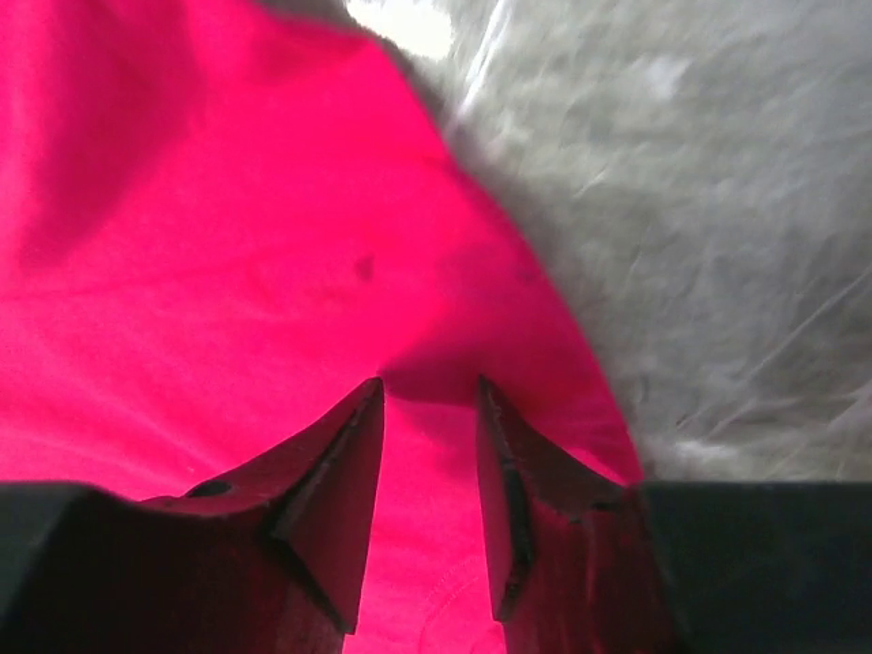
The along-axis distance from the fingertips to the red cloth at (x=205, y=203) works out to 35 mm.
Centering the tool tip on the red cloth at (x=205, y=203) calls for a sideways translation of 60 mm to the left.
